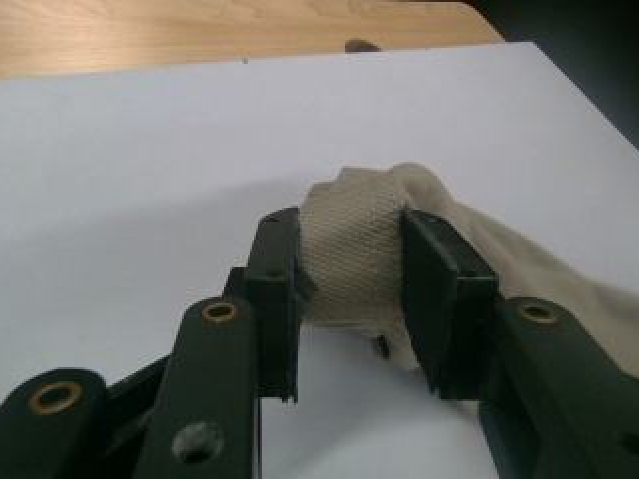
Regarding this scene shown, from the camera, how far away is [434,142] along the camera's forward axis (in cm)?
33.9

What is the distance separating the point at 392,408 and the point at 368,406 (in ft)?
0.042

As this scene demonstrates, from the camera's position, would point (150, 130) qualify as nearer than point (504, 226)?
Yes

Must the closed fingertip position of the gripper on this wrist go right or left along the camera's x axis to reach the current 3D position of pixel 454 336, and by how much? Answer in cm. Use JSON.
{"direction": "right", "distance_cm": 1.8}

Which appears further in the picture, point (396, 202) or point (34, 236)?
point (34, 236)

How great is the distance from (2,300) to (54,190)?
0.057m

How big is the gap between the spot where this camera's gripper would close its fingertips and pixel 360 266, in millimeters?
7

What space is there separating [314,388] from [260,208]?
0.099 meters

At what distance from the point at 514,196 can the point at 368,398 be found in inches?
8.49

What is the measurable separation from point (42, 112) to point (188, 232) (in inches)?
3.94

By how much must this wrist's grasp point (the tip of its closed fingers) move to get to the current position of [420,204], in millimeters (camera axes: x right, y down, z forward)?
(26, -13, 30)

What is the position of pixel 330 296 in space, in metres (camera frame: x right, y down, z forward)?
(0.003, 0.015, 0.114)

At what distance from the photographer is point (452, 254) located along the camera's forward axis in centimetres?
8.5

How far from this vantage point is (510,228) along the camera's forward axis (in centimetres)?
29.9

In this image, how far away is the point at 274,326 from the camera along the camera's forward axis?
79 millimetres

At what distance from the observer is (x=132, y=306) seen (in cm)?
18.7

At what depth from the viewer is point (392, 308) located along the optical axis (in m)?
0.118

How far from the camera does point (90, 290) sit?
18.3 cm

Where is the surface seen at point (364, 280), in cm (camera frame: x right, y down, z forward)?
(1.2, 1.1, 11.4)

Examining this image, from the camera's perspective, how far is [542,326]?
0.227 feet

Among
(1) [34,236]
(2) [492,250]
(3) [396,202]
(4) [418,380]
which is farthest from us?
(2) [492,250]

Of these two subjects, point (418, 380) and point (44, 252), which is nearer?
point (44, 252)

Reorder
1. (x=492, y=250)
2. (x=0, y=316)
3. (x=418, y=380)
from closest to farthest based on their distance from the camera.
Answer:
(x=0, y=316)
(x=418, y=380)
(x=492, y=250)

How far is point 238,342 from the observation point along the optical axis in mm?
65

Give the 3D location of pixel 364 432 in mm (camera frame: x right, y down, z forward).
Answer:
(20, 88, 198)

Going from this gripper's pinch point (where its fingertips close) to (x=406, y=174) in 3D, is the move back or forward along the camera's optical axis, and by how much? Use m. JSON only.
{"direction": "forward", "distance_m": 0.033}

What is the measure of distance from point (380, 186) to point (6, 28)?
28.0 centimetres
